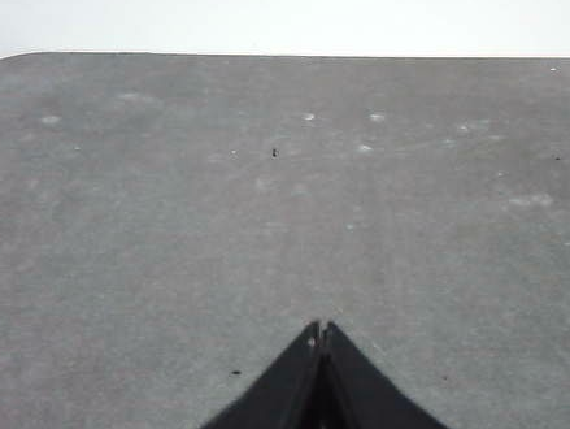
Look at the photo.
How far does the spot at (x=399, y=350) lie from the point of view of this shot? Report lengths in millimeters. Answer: around 291 mm
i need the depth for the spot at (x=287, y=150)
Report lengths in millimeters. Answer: around 498 mm
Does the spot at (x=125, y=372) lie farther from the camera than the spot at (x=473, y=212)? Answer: no
